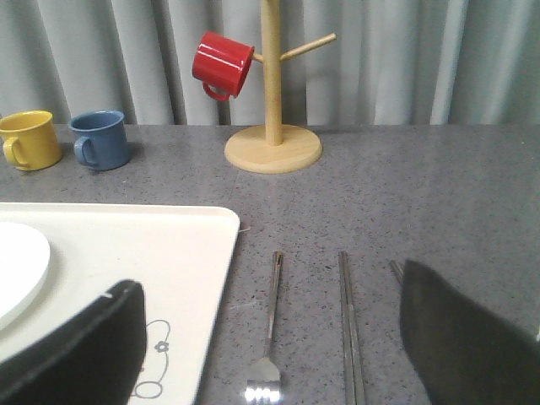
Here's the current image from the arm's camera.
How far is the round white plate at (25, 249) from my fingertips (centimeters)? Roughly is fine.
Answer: 42 cm
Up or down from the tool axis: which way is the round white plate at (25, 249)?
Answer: down
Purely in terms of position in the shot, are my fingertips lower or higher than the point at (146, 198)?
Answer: lower
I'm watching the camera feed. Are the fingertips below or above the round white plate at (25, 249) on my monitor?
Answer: below
